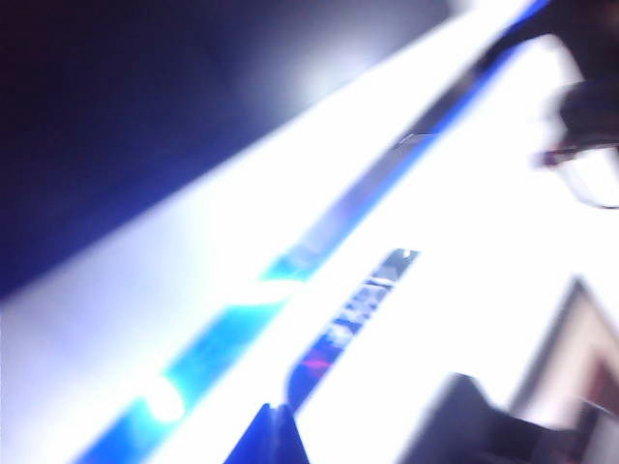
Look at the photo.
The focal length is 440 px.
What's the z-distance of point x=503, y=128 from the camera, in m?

0.369

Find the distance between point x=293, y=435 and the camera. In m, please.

0.083

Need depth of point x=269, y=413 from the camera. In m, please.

0.091

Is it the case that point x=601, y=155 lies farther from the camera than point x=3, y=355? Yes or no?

Yes.

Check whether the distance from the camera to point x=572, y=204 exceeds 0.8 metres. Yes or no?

No.

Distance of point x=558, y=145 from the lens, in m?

0.406

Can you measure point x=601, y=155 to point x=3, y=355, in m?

0.498

